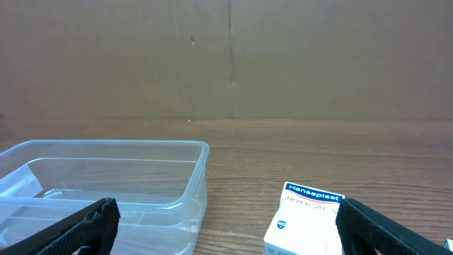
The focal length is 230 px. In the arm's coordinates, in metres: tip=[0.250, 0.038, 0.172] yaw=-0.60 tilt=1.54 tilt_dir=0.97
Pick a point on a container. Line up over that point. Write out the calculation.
Container: pixel (60, 173)
Spot straight below the gripper: below the image
Gap right in the image ~ -0.296 m
Gap up in the image ~ 0.243 m
Image right, in the arm's axes = (cos(yaw), sin(yaw)) = (cos(-0.60), sin(-0.60)) = (0.825, -0.565)
Image up, in the arm's axes = (-sin(yaw), cos(yaw)) = (0.565, 0.825)
Move = gap right * image right + gap up * image up = -0.296 * (0.825, -0.565) + 0.243 * (0.565, 0.825) = (-0.107, 0.368) m
New position = tip + move = (0.250, 0.038) + (-0.107, 0.368) = (0.143, 0.406) m
Distance to move = sqrt((-0.107)**2 + 0.368**2) = 0.383 m
Lined up before moving (within 0.02 m)? 0.383 >= 0.02, so no
